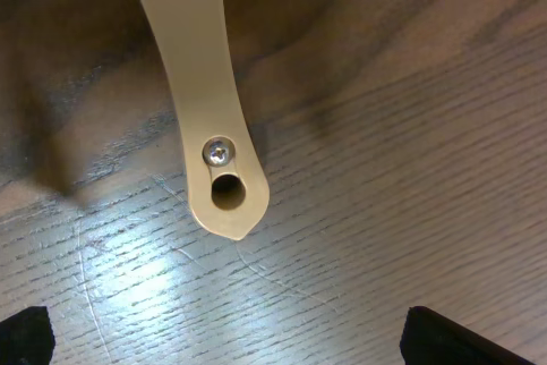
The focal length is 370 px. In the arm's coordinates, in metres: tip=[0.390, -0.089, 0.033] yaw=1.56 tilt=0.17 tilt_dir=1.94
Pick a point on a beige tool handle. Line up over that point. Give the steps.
Beige tool handle: pixel (229, 194)
Going straight down, the gripper lands at: (205, 255)
Gap right in the picture: about 0.007 m
Gap up in the picture: about 0.028 m
Picture right, in the arm's axes = (cos(yaw), sin(yaw)) = (cos(1.56), sin(1.56)) = (0.011, 1.000)
Picture up, in the arm's axes = (-sin(yaw), cos(yaw)) = (-1.000, 0.011)
Move = gap right * picture right + gap up * picture up = 0.007 * (0.011, 1.000) + 0.028 * (-1.000, 0.011) = (-0.028, 0.007) m
Goal = tip + move = (0.390, -0.089) + (-0.028, 0.007) = (0.362, -0.082) m
Distance to move = sqrt((-0.028)^2 + 0.007^2) = 0.029 m
Lined up before moving (within 0.02 m)? 0.029 >= 0.02, so no
